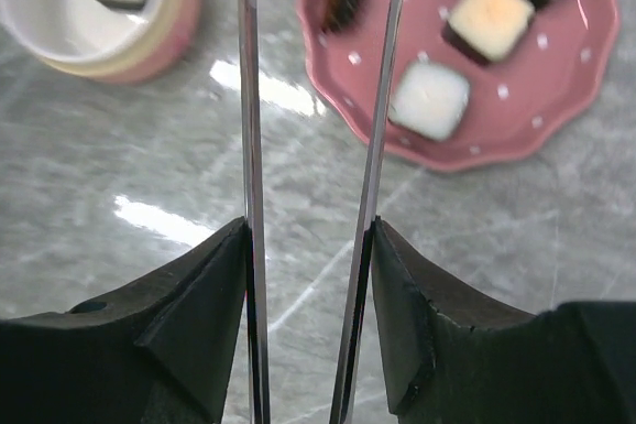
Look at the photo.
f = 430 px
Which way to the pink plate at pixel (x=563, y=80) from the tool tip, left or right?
That's right.
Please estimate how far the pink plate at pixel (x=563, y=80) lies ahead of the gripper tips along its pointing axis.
Around 14.3 cm to go.
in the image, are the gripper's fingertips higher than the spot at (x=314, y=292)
Yes.
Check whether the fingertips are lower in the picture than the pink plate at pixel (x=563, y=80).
Yes.
